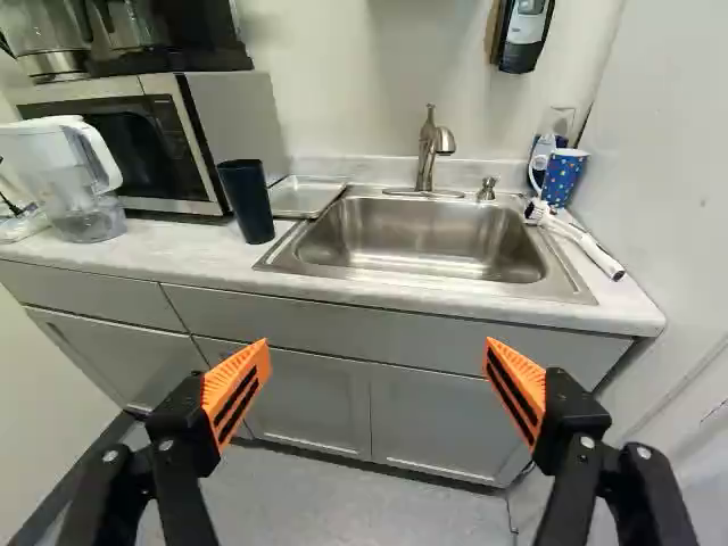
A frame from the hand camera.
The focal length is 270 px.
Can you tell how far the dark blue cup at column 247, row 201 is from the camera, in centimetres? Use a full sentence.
The dark blue cup at column 247, row 201 lies at roughly 53.5 cm from the camera.
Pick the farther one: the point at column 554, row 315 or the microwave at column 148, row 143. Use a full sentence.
Checking the point at column 554, row 315 against the microwave at column 148, row 143, the farther from the camera turns out to be the microwave at column 148, row 143.
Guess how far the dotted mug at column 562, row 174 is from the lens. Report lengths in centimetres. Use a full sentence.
The depth of the dotted mug at column 562, row 174 is 66.4 cm.
